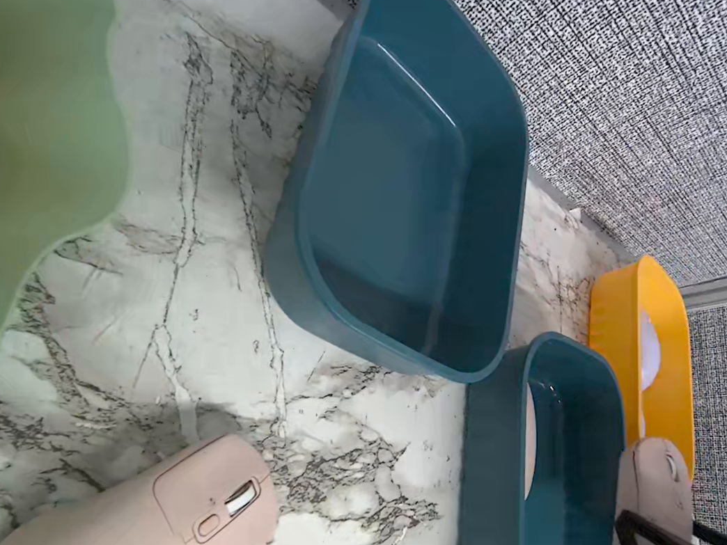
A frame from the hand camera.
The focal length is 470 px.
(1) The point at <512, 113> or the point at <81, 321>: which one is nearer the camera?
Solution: point at <81, 321>
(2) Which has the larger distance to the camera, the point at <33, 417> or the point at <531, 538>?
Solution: point at <531, 538>
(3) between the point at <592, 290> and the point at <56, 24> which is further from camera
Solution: point at <592, 290>
